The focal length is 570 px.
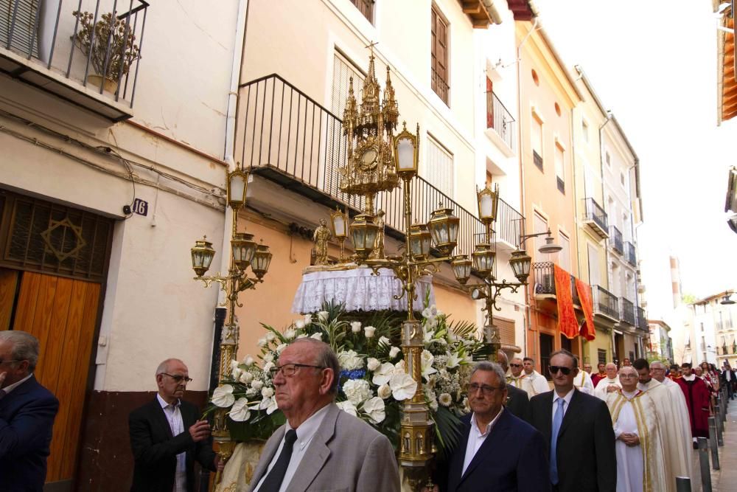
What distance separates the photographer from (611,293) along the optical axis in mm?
24844

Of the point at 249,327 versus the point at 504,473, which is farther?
the point at 249,327

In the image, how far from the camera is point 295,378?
2.14m

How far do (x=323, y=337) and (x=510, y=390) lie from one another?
1675 millimetres

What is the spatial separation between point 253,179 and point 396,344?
3565 millimetres

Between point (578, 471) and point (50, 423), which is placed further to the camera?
point (578, 471)

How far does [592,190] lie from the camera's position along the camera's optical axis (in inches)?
967

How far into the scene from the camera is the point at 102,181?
595 centimetres

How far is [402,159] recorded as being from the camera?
4605 mm

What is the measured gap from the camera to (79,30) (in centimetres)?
588

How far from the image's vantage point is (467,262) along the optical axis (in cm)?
661

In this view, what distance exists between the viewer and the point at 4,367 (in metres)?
2.87

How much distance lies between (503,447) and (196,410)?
7.86 feet

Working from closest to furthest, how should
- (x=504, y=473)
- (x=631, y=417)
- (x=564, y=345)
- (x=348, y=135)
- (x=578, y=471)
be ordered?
(x=504, y=473)
(x=578, y=471)
(x=631, y=417)
(x=348, y=135)
(x=564, y=345)

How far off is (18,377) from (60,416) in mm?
3110

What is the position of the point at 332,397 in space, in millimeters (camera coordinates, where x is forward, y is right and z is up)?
(2189, -138, -584)

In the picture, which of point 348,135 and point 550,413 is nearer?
point 550,413

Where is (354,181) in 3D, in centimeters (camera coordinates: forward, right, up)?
(670, -17, 75)

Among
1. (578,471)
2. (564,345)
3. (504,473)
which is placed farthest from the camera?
(564,345)

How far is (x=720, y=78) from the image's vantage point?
1162 cm

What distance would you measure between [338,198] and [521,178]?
31.8 ft

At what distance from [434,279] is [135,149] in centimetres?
726

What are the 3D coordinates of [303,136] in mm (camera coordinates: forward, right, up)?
(8797, -1008, 1686)
